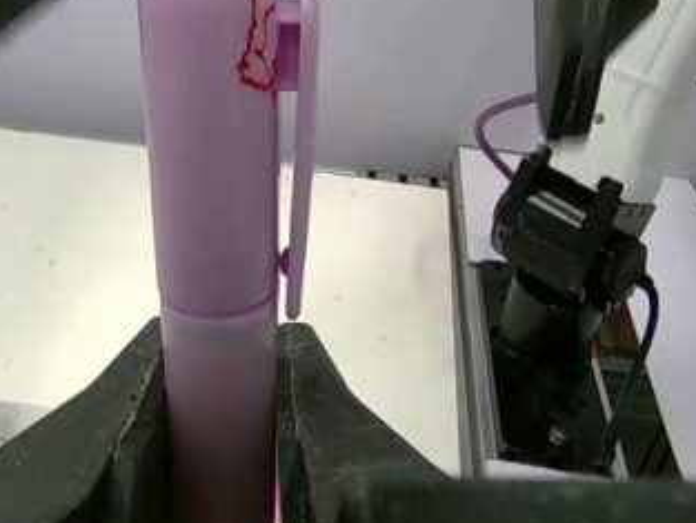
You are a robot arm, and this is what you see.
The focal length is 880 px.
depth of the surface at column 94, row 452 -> 0.087 meters
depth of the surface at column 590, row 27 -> 0.113 meters
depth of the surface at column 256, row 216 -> 0.100 meters
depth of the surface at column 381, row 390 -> 0.575 meters
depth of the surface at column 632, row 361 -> 0.630 meters
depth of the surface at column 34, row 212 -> 0.685 meters
